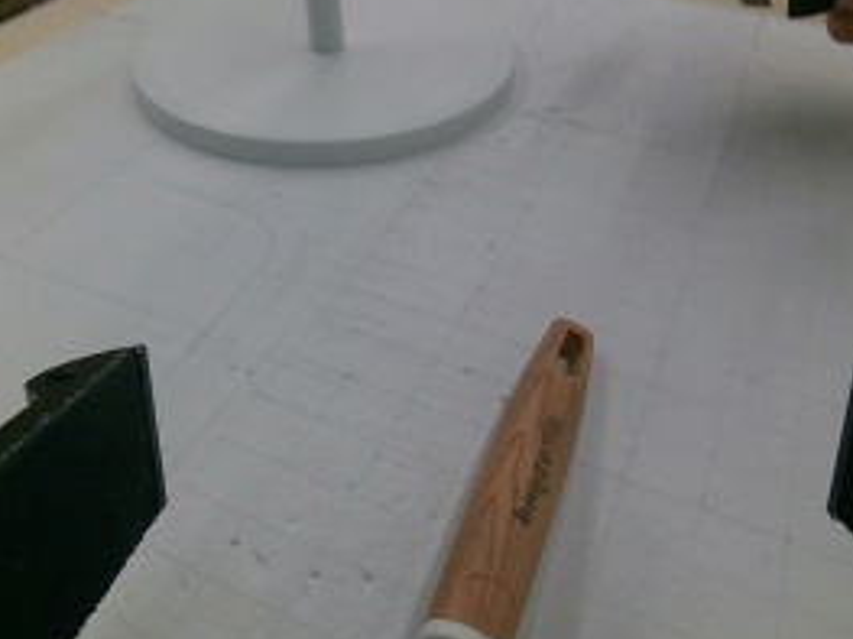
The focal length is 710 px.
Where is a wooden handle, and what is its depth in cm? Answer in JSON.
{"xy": [497, 540], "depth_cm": 17.4}
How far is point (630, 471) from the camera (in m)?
0.216
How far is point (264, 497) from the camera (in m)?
0.208
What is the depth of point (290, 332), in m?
0.255
